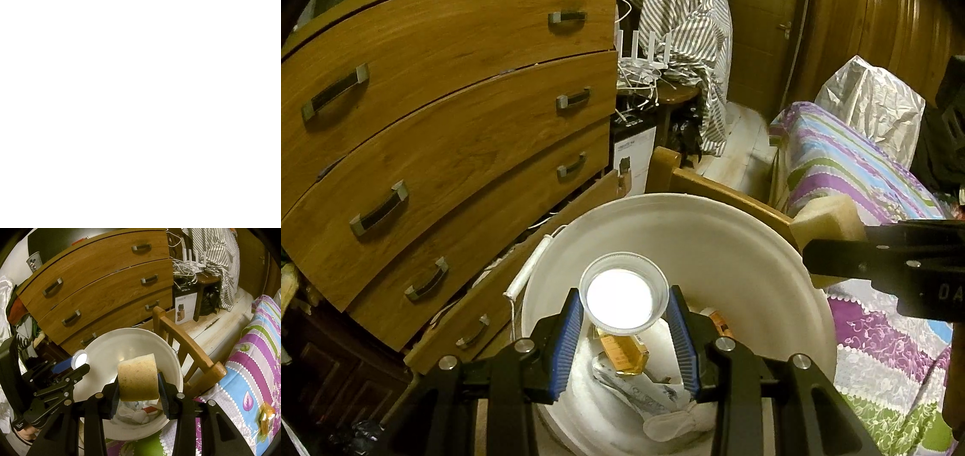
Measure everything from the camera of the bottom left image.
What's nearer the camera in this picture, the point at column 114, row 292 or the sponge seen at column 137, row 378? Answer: The sponge seen at column 137, row 378
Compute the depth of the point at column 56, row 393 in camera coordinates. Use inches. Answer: 3.9 in
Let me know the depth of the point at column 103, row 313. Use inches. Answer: 19.7 in
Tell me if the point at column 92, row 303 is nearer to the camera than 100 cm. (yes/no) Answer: Yes
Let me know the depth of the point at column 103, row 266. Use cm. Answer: 33.7 cm
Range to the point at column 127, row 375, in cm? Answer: 10.2 cm
